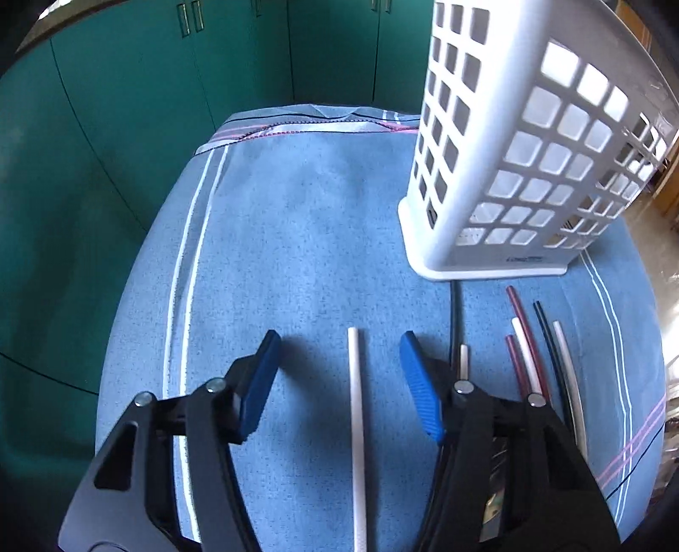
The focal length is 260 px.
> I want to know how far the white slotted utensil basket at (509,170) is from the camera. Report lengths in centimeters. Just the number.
7.5
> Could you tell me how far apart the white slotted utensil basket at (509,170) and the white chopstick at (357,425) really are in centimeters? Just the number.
12.4
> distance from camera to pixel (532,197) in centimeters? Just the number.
8.6
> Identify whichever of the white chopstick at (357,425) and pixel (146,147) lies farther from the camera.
pixel (146,147)
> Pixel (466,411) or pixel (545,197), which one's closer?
pixel (466,411)
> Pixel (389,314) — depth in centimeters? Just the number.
13.4
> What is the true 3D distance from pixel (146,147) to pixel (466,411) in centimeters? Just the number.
62.7
